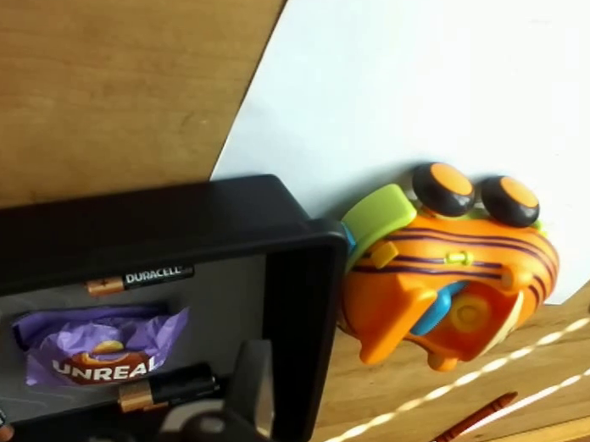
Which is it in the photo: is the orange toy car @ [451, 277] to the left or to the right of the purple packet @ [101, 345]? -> Right
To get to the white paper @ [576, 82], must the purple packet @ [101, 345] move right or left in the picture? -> Right
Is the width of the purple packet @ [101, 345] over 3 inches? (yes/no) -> No
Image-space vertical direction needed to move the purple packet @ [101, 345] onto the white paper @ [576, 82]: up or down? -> Up
